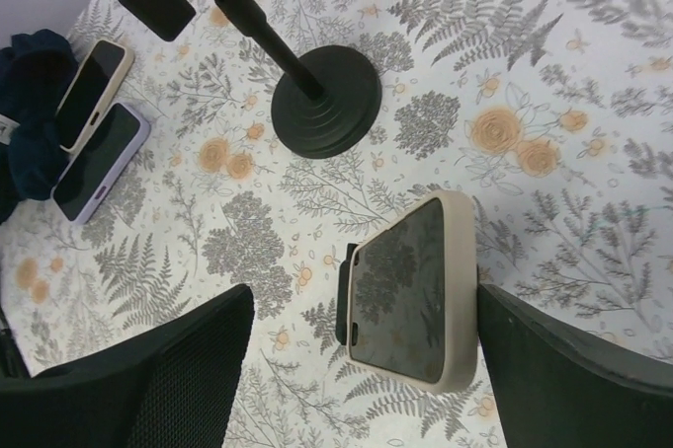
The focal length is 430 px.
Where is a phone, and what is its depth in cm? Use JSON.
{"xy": [90, 175], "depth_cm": 50.4}
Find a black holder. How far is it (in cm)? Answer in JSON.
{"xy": [329, 91], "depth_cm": 38.9}
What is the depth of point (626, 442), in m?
0.064
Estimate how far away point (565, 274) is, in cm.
30.5
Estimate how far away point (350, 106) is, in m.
0.381
